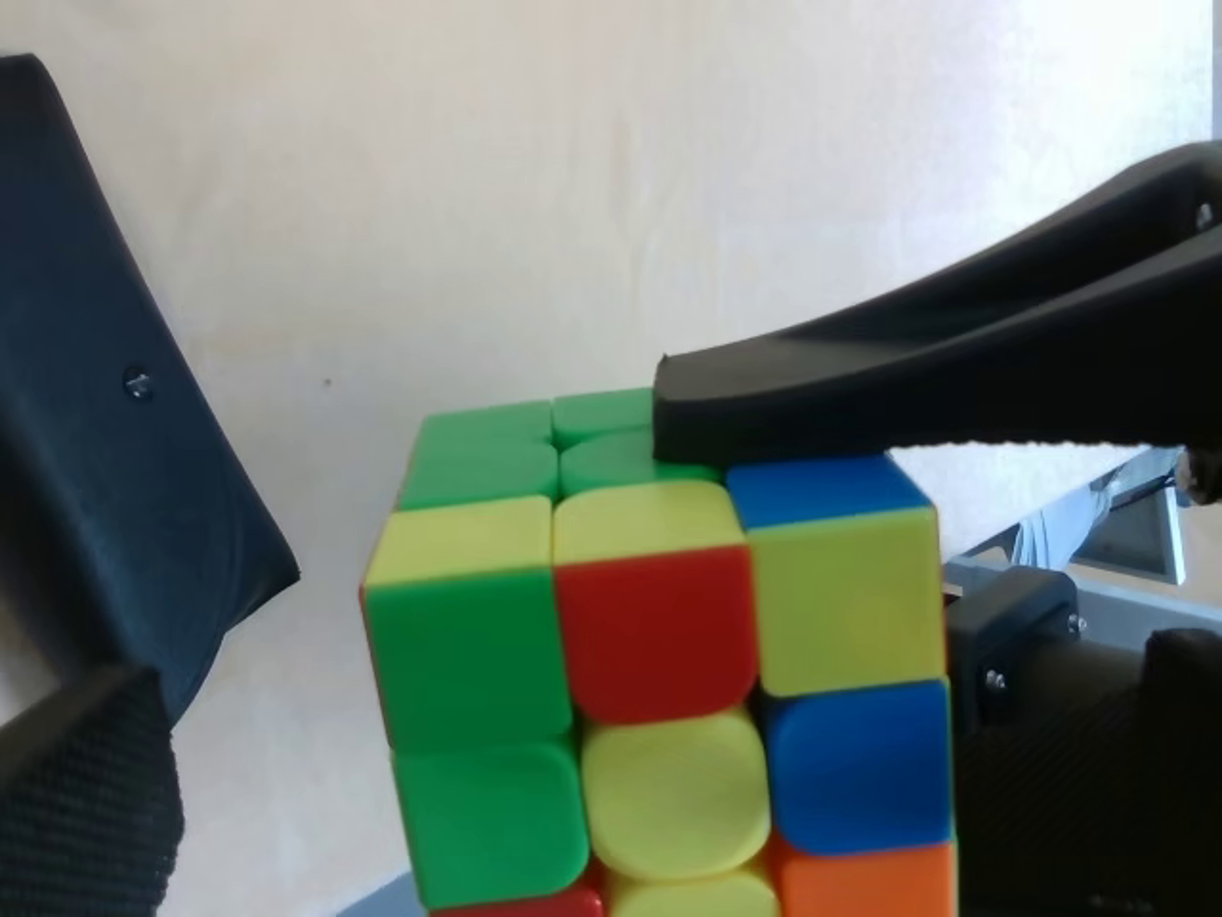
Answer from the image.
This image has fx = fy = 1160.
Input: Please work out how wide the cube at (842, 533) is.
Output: 0.7in
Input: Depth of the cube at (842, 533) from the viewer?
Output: 4.5in
